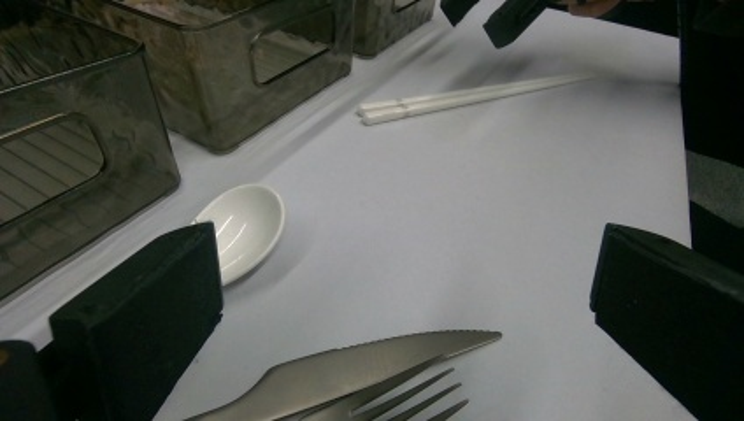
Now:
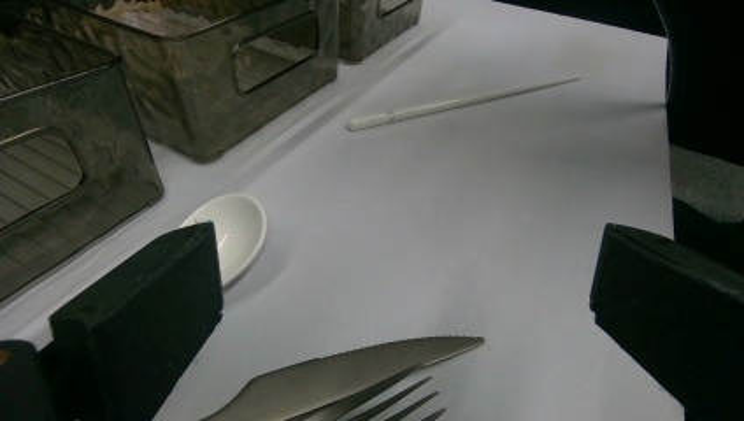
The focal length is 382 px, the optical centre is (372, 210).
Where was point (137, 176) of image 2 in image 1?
[156, 165]
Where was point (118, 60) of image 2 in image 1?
[141, 48]
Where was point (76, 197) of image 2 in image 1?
[94, 185]
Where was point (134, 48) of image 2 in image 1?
[153, 37]
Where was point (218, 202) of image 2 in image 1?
[235, 192]
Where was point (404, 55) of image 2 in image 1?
[417, 51]
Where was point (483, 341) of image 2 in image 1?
[500, 335]
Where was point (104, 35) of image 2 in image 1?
[125, 24]
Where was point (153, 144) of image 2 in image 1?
[171, 134]
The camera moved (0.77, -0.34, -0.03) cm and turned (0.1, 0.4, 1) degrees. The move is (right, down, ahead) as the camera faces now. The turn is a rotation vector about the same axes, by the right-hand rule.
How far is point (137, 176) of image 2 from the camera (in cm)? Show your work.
Same point in image 1: (156, 165)
Lens distortion: small
Without the rotation = (156, 165) rotated by (-0.1, -0.4, -1) degrees = (152, 169)
Shift in x = 152 - 137 = 15 px
Pixels from centre = 152 - 372 = -220 px
Depth = (focal length * move right - pixels from centre * move ahead) / shift = (382 * 0.77 - (-220) * (-0.03)) / 15 = (294.14 - 6.6) / 15 = 287.54 / 15 = 19.2 cm
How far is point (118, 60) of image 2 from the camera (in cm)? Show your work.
Same point in image 1: (141, 48)
Lens distortion: small
Without the rotation = (141, 48) rotated by (-0.1, -0.4, -1) degrees = (135, 52)
Shift in x = 135 - 118 = 17 px
Pixels from centre = 135 - 372 = -237 px
Depth = (focal length * move right - pixels from centre * move ahead) / shift = (382 * 0.77 - (-237) * (-0.03)) / 17 = (294.14 - 7.11) / 17 = 287.03 / 17 = 16.9 cm
